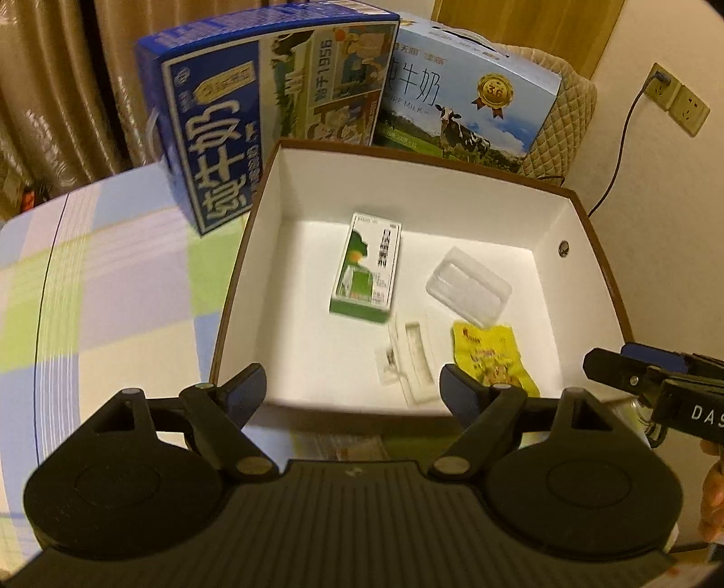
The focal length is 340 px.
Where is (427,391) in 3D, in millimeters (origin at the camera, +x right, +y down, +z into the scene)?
(69, 98, 300)

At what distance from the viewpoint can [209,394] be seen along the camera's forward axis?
0.10 metres

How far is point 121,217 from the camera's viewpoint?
0.37m

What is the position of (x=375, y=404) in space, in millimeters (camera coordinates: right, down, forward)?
(20, 107, 294)

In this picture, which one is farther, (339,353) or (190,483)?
(339,353)

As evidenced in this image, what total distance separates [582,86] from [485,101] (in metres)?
0.44

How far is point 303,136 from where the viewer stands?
36.3 centimetres

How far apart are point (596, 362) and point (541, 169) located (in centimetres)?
71.2

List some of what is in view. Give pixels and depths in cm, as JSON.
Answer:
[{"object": "white box", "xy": [534, 212], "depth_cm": 35.9}, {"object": "checked tablecloth", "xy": [113, 289], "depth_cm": 31.5}]

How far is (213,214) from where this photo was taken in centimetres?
35.6

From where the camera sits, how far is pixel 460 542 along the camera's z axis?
0.04m

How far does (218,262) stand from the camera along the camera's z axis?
0.35 meters

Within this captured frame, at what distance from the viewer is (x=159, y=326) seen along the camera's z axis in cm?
30.3

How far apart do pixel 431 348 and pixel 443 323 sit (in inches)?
1.34

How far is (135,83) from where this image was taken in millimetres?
907

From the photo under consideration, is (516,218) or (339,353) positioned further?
(516,218)

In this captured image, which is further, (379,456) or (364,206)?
(364,206)

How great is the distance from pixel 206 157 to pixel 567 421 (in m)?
0.34
